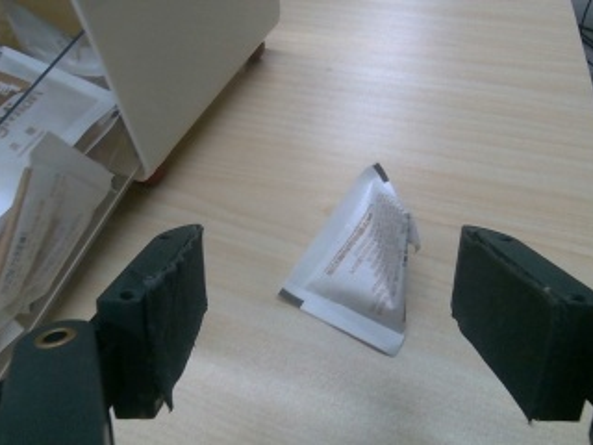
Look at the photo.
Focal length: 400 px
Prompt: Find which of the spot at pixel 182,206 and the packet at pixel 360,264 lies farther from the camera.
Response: The spot at pixel 182,206.

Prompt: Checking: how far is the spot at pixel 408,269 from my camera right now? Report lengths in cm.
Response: 16.4 cm.

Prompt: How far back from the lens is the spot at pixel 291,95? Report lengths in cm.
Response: 24.1 cm.

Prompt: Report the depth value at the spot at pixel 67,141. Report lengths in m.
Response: 0.139 m.

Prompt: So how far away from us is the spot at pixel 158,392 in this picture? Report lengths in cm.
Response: 7.1 cm.

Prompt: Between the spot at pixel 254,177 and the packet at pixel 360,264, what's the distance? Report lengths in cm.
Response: 7.3 cm.

